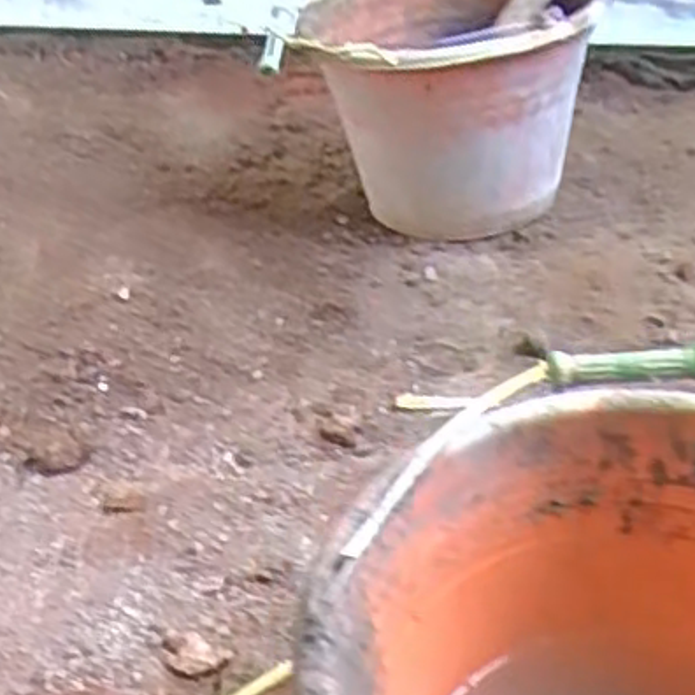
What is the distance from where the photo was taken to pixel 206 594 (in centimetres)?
65.4

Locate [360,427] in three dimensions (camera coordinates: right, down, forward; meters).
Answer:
(0.010, 0.061, 0.782)

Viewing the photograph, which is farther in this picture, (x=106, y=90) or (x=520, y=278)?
(x=106, y=90)

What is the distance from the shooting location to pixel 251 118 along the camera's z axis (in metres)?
1.280

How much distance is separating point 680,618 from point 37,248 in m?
0.775

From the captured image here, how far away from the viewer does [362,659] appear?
1.388ft

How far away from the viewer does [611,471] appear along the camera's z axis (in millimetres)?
502

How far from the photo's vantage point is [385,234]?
101.9 centimetres

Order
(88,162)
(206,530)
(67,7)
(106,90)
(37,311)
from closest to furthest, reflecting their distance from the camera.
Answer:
(206,530)
(37,311)
(88,162)
(106,90)
(67,7)

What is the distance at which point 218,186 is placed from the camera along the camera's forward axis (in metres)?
1.177

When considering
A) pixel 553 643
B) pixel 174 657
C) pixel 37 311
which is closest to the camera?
pixel 553 643

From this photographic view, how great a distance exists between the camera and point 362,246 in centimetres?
99.8

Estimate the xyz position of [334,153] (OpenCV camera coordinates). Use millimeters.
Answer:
(-14, -215, 1169)

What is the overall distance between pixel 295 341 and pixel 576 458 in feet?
1.360

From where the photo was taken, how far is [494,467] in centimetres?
48.9

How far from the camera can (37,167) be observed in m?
1.241

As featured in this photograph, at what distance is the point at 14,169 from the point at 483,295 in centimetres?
61.9

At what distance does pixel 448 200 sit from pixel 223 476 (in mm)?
347

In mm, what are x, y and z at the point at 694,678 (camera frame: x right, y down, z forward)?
(180, 171, 512)

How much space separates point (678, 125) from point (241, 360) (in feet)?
2.075

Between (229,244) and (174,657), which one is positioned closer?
(174,657)

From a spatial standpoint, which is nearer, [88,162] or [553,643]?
[553,643]

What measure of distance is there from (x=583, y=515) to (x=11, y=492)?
1.431 feet
